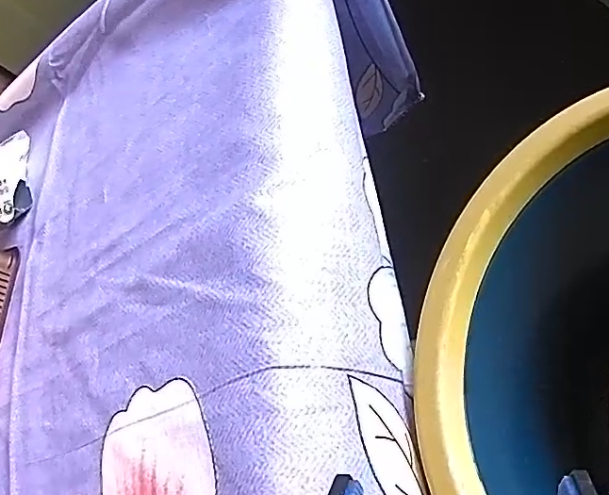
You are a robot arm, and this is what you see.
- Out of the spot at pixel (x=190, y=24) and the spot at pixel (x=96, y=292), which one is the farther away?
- The spot at pixel (x=190, y=24) is the farther one.
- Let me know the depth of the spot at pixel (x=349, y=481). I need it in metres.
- Somewhere near 0.111 meters.
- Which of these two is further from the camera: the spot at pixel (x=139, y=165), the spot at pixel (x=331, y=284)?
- That's the spot at pixel (x=139, y=165).
